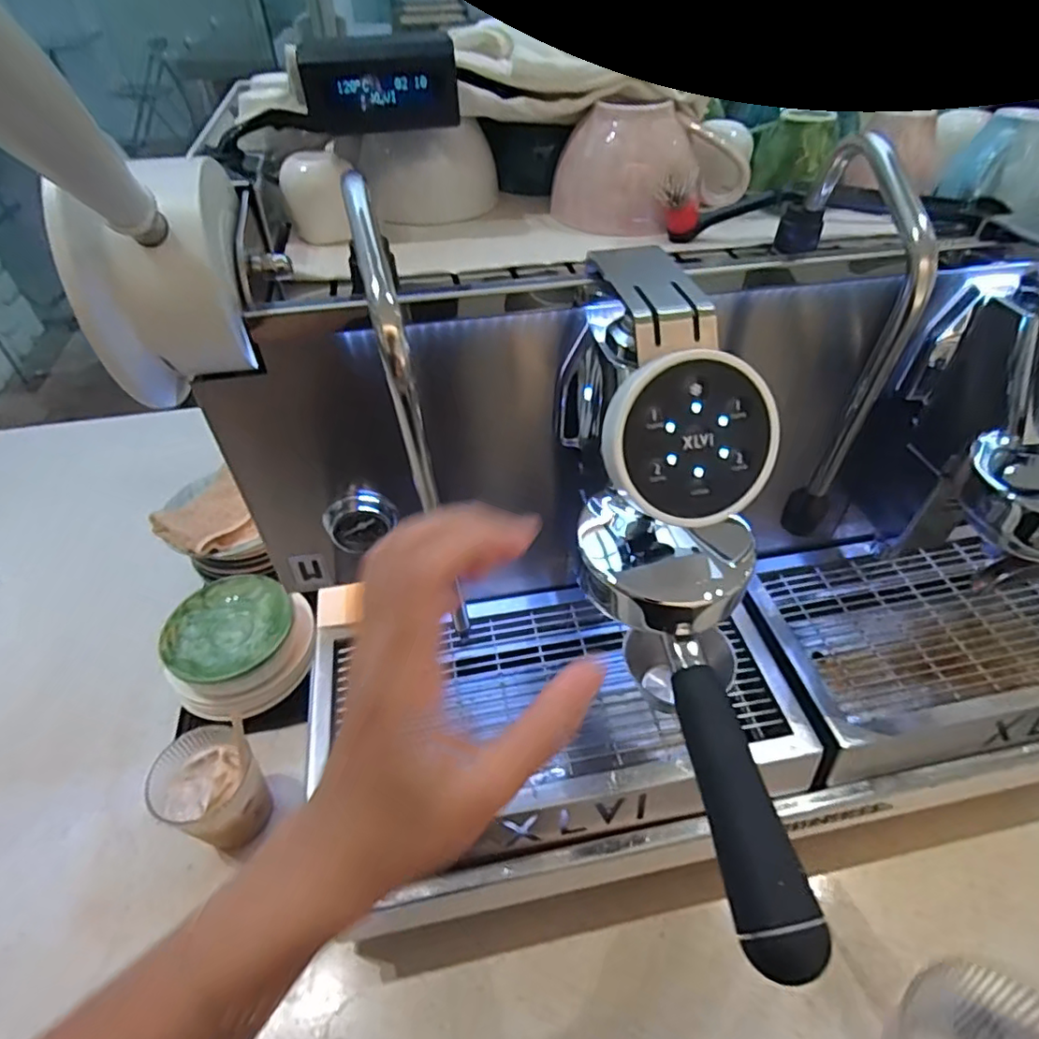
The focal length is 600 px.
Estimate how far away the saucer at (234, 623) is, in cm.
58.3
